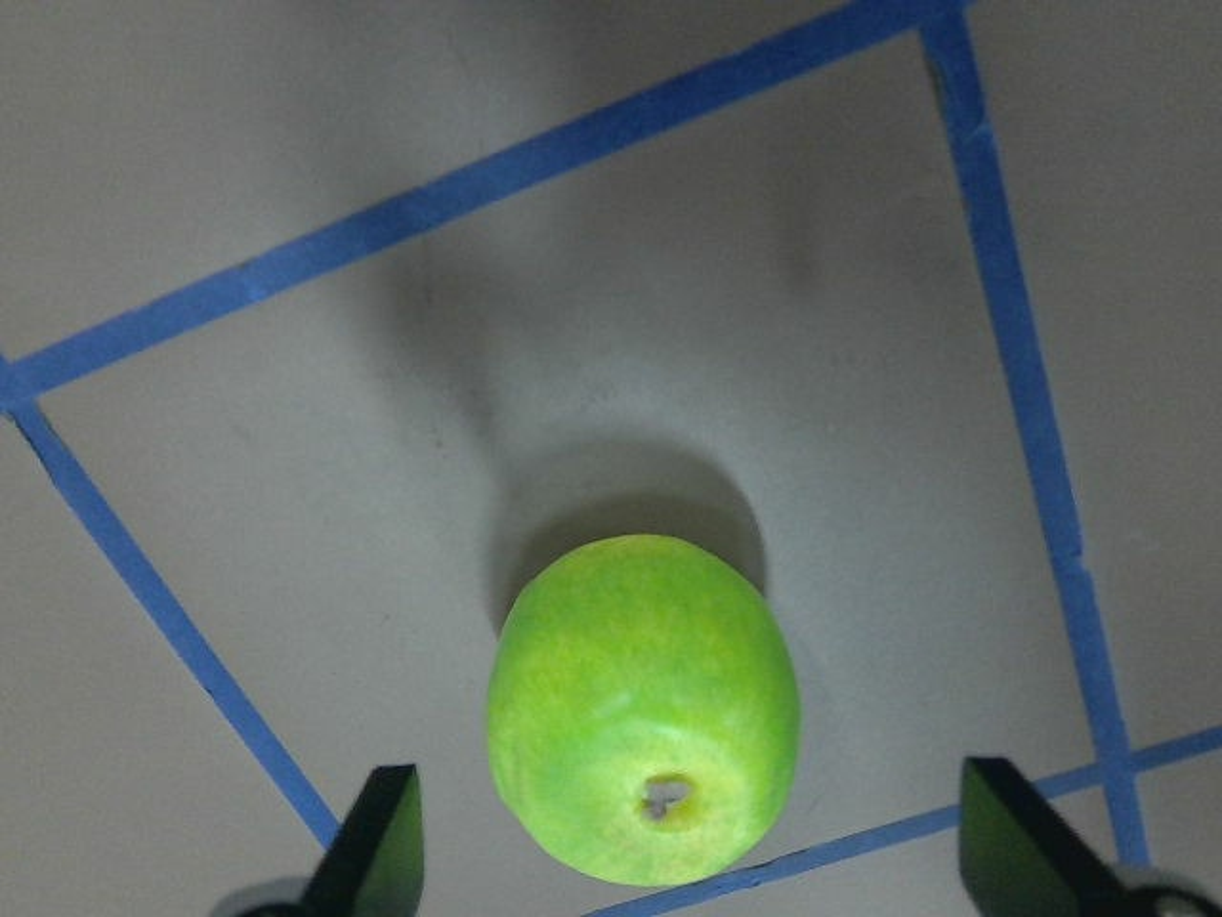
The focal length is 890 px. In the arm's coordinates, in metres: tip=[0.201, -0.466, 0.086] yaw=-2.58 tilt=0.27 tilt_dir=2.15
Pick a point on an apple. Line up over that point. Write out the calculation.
Apple: at (642, 688)
Where the gripper would land: (672, 664)
Error right in the picture ≈ -0.006 m
Error up in the picture ≈ -0.004 m
Picture right, in the arm's axes = (cos(yaw), sin(yaw)) = (cos(-2.58), sin(-2.58)) = (-0.846, -0.533)
Picture up, in the arm's axes = (-sin(yaw), cos(yaw)) = (0.533, -0.846)
Move = error right × picture right + error up × picture up = -0.006 × (-0.846, -0.533) + (-0.004) × (0.533, -0.846) = (0.003, 0.007) m
Target = tip + move = (0.201, -0.466) + (0.003, 0.007) = (0.204, -0.459) m
Distance to move = √(0.003² + 0.007²) = 0.008 m
Already lined up (within 0.02 m)? 0.008 < 0.02, so yes
